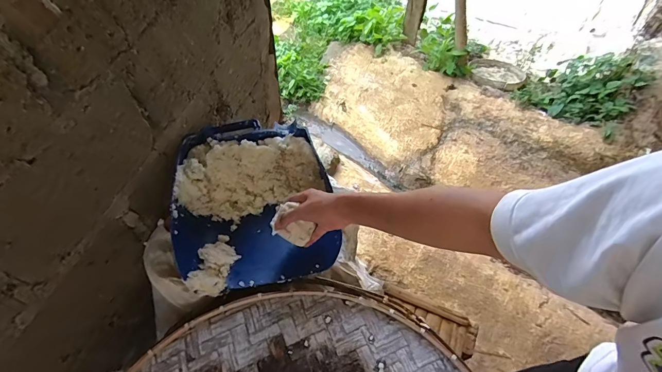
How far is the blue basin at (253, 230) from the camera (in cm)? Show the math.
Edges: (170, 230), (340, 231)
Actual size ≈ 34.8 cm
Size in the image = √((340 - 170)² + (231 - 230)²) = 170 px
Focal length ≈ 350 px
Depth = focal length × actual size / size in the image = 350 × 34.8 / 170 = 71.6 cm
